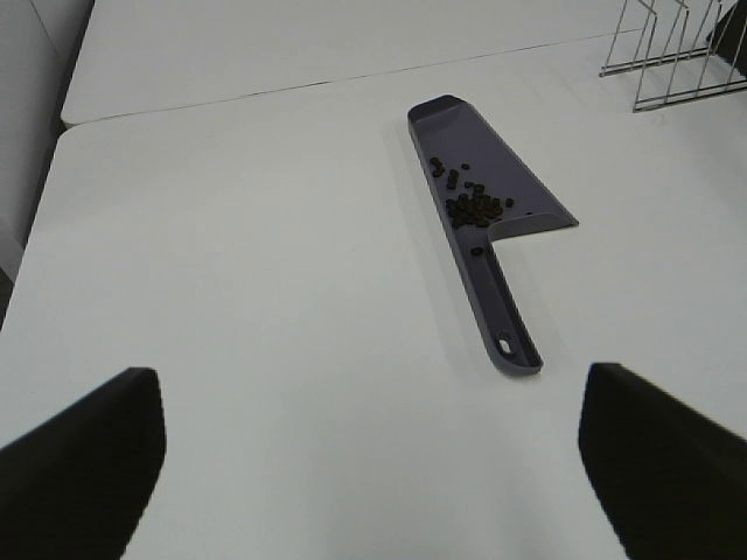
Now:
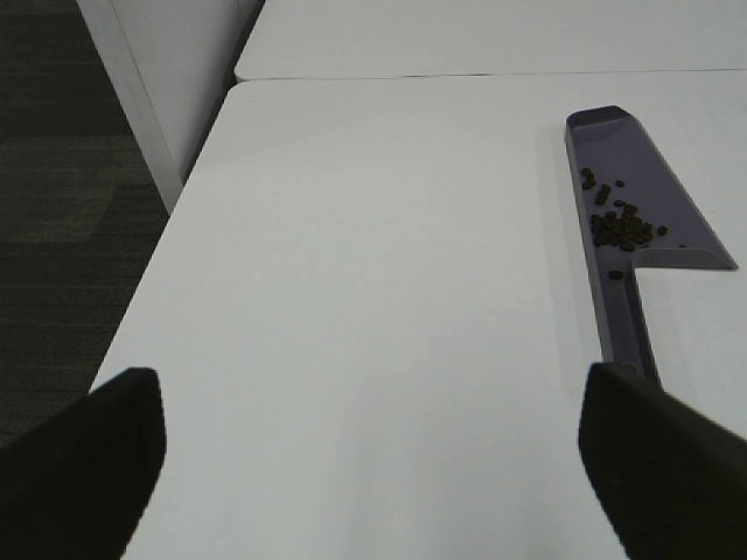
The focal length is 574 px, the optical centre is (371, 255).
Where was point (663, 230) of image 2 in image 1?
[510, 202]
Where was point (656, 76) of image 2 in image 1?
[479, 62]
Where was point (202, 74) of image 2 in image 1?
[23, 125]
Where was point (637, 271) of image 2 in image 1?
[494, 244]
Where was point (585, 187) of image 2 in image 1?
[435, 175]
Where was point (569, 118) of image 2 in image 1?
[409, 113]
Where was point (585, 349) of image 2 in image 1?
[462, 325]
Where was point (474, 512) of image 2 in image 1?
[388, 511]
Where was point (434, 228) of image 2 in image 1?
[302, 241]
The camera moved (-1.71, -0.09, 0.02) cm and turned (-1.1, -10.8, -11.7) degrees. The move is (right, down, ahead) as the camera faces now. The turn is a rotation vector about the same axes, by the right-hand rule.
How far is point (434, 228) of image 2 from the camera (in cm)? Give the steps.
In image 1: (302, 241)
Lens distortion: small
With the camera's turn undone = (302, 241) rotated by (1.1, 10.8, 11.7) degrees = (415, 227)
Shift in x = 415 - 434 = -19 px
Pixels from centre = 415 - 371 = 44 px
Depth = (focal length * move right - pixels from centre * move ahead) / shift = (574 * (-1.71) - 44 * 0.02) / (-19) = (-981.54 - 0.88) / (-19) = -982.42 / (-19) = 51.7 cm
